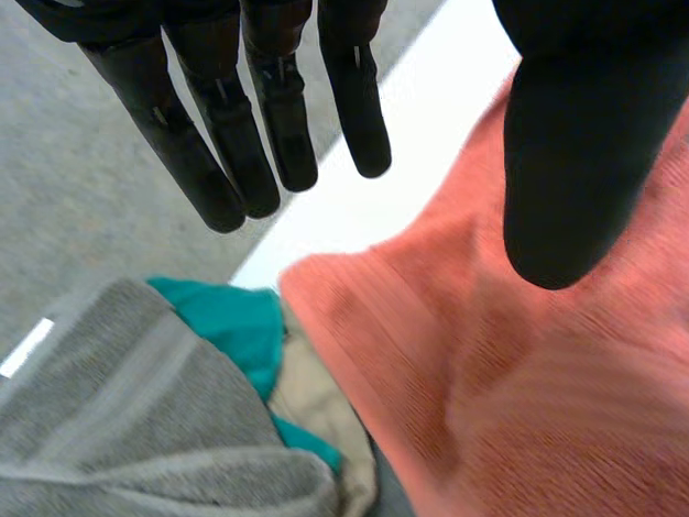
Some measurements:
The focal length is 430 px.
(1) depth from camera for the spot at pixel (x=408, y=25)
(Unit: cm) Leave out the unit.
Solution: 72.6
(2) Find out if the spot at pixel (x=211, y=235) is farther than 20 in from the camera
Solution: yep
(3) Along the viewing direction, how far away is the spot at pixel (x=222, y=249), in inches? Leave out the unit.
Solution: 25.4
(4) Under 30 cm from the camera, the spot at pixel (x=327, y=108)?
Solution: nope
